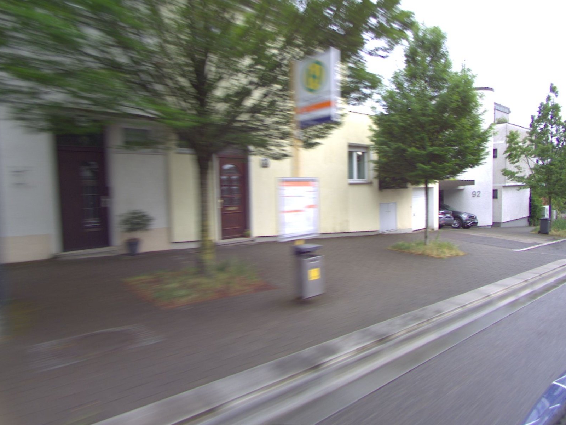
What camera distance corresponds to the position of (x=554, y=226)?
20.8 meters

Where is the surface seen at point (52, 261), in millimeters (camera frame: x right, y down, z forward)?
(-4694, 949, 7141)

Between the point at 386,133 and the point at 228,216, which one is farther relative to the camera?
the point at 386,133

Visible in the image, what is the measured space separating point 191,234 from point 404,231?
10.6m

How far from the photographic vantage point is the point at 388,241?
12682mm

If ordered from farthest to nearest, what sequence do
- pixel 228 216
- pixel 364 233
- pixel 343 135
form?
pixel 364 233 > pixel 343 135 > pixel 228 216

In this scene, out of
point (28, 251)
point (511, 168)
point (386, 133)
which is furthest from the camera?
point (511, 168)

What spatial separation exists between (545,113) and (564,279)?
52.0ft

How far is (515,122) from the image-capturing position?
983 inches

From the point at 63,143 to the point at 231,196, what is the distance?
4789 millimetres

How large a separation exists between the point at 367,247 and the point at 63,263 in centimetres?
810

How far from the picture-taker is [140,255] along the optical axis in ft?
26.5

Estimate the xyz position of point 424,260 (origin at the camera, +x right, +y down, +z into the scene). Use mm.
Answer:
(3681, 1205, 9174)

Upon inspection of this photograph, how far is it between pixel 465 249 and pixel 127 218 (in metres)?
10.1

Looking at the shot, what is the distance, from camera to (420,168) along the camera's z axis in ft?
36.2

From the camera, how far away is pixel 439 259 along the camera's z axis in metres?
9.57

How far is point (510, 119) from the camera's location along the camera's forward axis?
28.3 meters

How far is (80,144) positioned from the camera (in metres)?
7.70

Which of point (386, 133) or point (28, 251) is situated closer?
point (28, 251)

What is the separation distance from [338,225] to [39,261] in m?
9.32

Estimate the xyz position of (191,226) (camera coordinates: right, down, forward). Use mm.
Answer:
(-2417, 354, 9333)

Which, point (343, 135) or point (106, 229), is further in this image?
point (343, 135)

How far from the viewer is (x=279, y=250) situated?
9519mm
